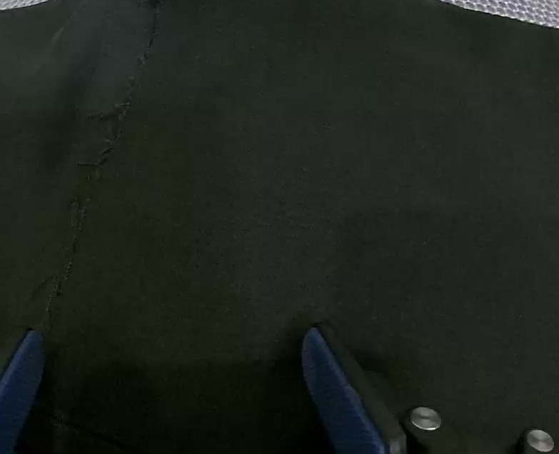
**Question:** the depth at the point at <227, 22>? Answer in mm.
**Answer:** approximately 165 millimeters

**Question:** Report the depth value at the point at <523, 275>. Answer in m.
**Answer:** approximately 0.127 meters

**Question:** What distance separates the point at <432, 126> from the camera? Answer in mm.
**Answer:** approximately 145 millimeters

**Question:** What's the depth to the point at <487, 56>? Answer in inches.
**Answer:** approximately 6.3 inches

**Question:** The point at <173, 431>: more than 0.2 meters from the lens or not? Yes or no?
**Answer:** no

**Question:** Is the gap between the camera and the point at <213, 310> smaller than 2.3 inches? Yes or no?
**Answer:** no

